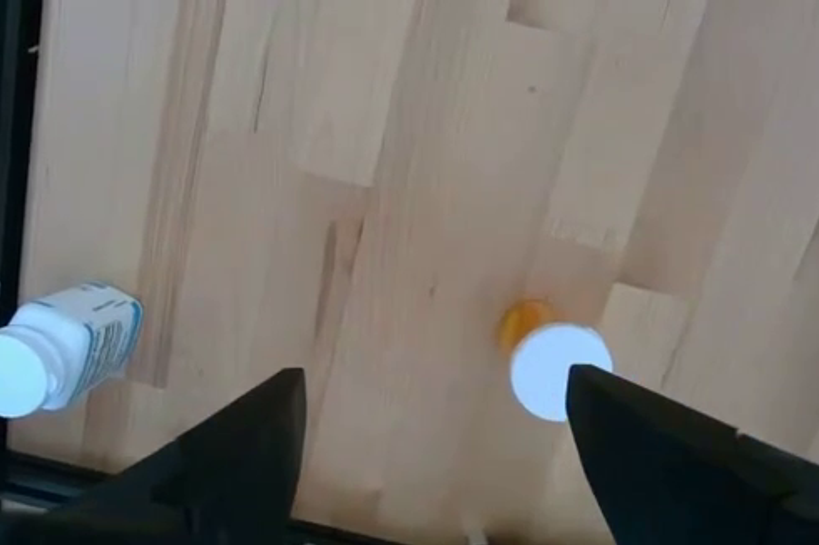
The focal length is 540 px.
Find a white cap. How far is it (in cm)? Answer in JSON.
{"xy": [560, 345], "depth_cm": 23.4}
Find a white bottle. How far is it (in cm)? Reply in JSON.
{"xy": [32, 365], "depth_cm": 23.6}
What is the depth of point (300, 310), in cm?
30.8
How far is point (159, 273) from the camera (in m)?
0.309
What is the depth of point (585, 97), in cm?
27.4
